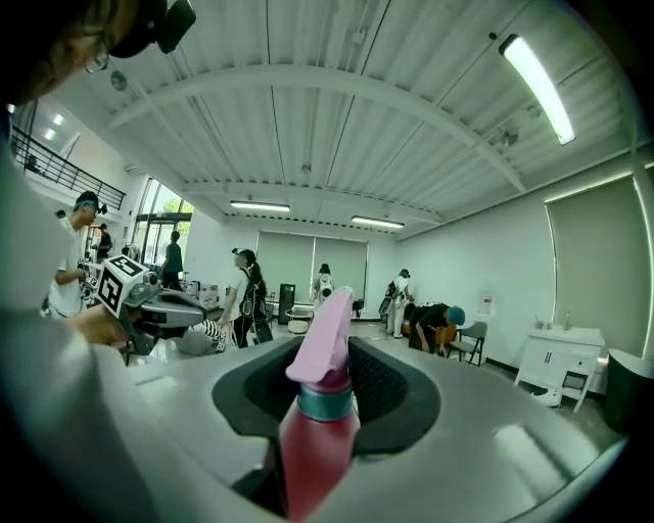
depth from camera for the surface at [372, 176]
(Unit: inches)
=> ~90.7 in
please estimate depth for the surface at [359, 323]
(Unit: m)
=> ~4.857 m
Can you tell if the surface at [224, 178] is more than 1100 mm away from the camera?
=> yes
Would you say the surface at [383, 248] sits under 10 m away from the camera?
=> yes
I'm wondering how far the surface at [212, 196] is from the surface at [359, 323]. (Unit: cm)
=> ~567.1 cm
